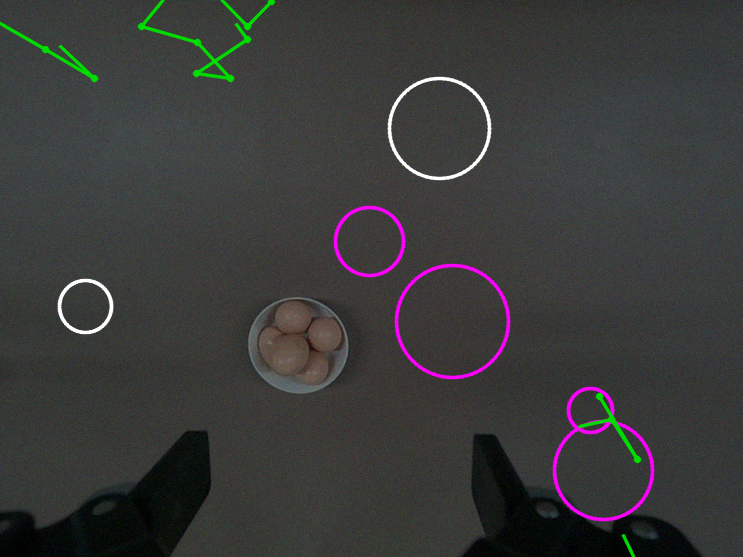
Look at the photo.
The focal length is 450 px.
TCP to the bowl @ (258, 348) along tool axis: 37.7 cm
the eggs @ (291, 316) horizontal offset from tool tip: left 8.1 cm
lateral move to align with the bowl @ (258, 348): left 12.6 cm
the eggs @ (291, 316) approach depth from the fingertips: 35.9 cm
